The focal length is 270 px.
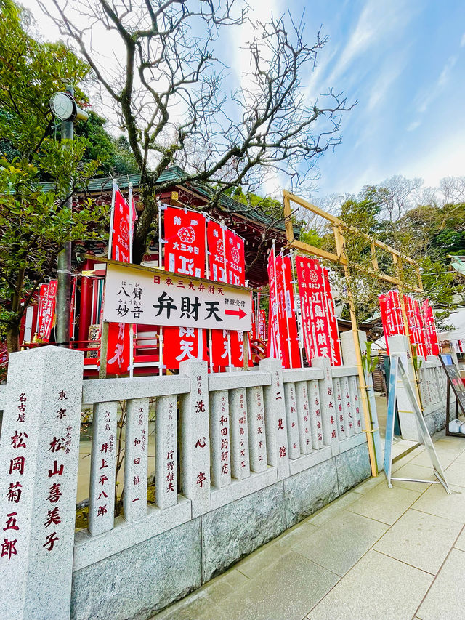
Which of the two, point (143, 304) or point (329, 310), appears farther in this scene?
point (329, 310)

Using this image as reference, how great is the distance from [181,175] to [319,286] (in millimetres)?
3289

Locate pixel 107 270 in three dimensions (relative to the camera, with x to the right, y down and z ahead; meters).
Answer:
(-1.12, -0.35, 2.40)

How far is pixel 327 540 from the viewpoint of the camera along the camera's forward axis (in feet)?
8.33

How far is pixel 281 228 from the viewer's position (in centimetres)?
716

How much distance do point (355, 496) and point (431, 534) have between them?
0.89m

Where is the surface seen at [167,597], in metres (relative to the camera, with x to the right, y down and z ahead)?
(-0.45, 1.99, 1.86)

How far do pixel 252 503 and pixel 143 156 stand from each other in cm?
516

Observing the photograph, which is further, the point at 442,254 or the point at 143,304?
the point at 442,254

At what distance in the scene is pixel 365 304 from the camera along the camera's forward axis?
4512 millimetres

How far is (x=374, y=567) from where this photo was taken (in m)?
2.19

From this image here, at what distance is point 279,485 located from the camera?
269cm

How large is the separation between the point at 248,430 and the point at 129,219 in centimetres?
264

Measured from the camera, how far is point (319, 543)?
8.19ft

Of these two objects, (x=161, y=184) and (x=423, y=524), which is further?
(x=161, y=184)

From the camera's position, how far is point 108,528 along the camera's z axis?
170cm

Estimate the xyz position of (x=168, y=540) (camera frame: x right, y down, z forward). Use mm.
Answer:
(-454, 1643, 1909)

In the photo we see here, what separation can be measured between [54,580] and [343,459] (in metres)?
3.21

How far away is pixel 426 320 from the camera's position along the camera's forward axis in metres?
7.57

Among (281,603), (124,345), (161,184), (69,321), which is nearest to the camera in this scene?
(281,603)

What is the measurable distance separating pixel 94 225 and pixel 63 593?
21.1ft

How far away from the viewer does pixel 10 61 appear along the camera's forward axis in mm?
2662

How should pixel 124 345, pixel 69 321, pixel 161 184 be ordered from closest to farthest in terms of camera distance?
pixel 124 345 < pixel 69 321 < pixel 161 184
